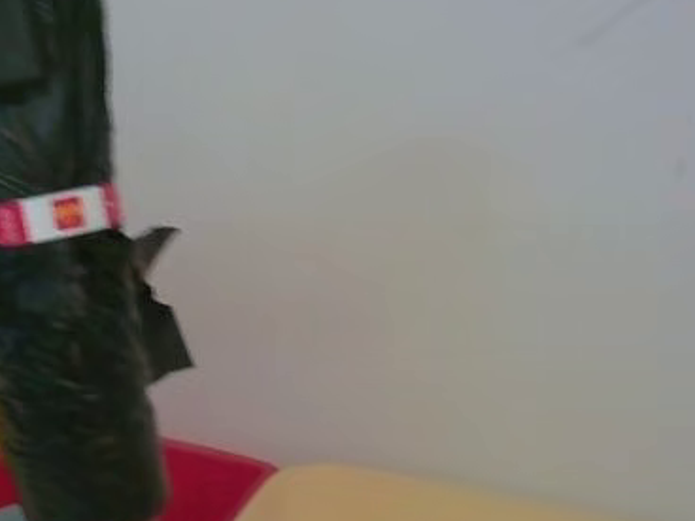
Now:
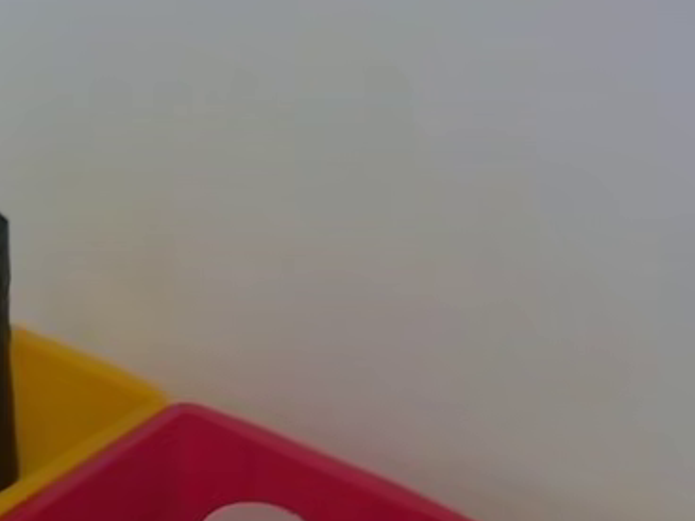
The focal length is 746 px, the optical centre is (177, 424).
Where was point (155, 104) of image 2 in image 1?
hidden
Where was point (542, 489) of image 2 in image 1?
[308, 442]
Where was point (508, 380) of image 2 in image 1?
[273, 369]
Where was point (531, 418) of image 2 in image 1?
[291, 392]
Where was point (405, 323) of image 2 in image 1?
[201, 340]
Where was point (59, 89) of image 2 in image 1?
out of view
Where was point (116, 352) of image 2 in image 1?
out of view
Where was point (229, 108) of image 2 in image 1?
hidden
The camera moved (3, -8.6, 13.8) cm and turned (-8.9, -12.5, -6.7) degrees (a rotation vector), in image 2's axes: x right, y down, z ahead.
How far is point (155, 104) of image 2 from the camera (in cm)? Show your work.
Match in image 1: hidden, so can't triangulate
Estimated depth: about 41.3 cm
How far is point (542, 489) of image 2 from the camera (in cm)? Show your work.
Match in image 1: (308, 442)
Lens distortion: small
With the camera's turn undone = (308, 442) rotated by (8.9, 12.5, 6.7) degrees = (491, 349)
Parallax in y = 349 - 489 = -140 px
Pixels from centre = 349 - 424 = -75 px
Depth = (focal length * move down - pixels from centre * move ahead) / parallax = (746 * (-8.6) - (-75) * 13.8) / (-140) = (-6415.6 - (-1035)) / (-140) = -5380.6 / (-140) = 38.4 cm
